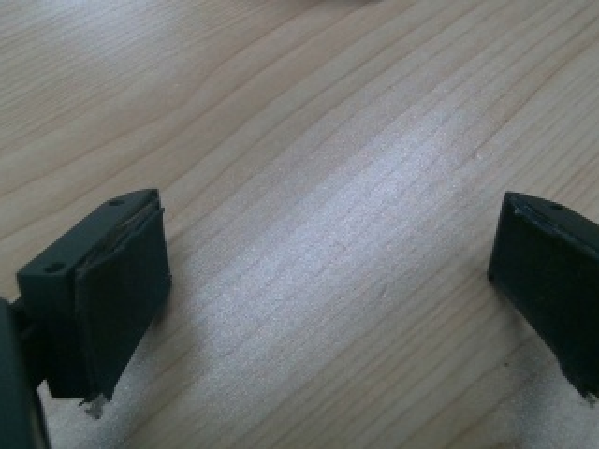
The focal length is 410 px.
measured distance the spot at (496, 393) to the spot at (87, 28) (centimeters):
16.3
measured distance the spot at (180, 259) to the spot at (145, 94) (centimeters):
5.6
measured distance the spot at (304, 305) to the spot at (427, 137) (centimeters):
6.3
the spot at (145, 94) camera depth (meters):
0.125
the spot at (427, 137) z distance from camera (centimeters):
12.1
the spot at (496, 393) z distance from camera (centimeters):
9.2
